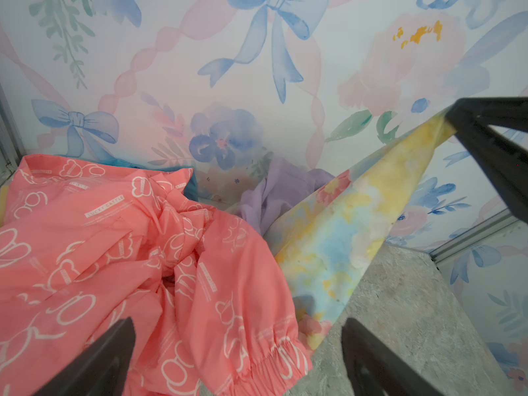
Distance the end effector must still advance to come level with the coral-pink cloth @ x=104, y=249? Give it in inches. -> about 5.4 in
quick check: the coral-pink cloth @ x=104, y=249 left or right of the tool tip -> left
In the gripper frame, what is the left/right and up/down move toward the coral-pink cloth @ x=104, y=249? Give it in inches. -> left 5.7 in and down 2.5 in
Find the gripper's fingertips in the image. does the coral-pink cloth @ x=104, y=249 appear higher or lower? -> higher
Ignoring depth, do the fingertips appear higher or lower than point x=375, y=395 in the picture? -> higher
